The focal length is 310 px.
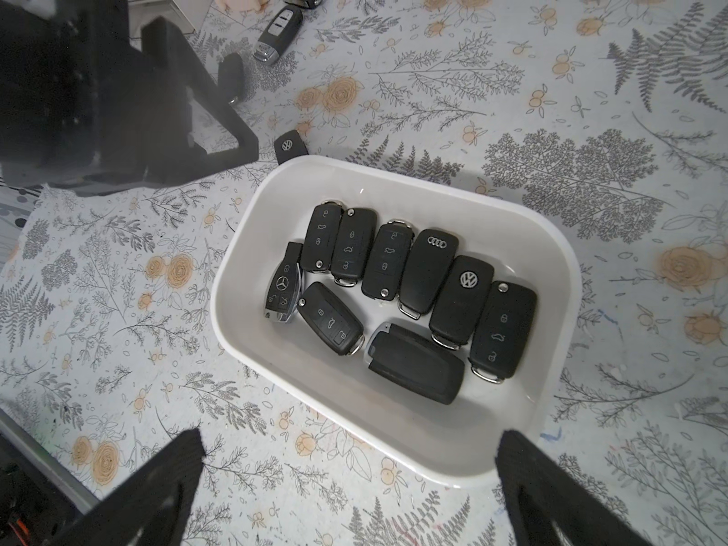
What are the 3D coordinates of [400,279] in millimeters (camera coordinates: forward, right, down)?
(259, 30, 5)

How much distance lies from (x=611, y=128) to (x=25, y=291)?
2.387 ft

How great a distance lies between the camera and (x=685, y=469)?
198 mm

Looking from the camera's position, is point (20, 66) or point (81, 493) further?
point (81, 493)

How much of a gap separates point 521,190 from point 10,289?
0.693 meters

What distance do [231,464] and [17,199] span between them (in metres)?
0.596

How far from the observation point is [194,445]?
3.48 inches

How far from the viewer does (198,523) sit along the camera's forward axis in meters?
0.270

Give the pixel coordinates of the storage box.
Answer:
(437, 453)

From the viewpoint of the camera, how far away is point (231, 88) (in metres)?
0.387

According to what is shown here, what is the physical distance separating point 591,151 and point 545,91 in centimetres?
6.7

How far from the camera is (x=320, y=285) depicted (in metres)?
0.277

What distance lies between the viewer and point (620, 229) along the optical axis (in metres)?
0.240

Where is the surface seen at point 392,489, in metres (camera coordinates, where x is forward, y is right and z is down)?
(0.238, 0.021, 0.156)

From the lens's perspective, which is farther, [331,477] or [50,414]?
[50,414]

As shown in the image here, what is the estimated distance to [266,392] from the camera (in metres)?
0.284

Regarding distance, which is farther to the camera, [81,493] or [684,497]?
[81,493]

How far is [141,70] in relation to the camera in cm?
12.7
